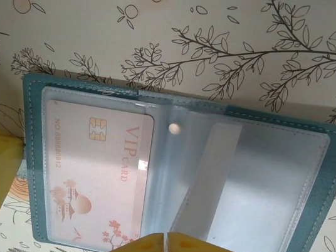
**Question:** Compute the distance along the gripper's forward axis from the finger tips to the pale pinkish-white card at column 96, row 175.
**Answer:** 1.7 in.

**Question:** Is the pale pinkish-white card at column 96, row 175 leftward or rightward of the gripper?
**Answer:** Left.

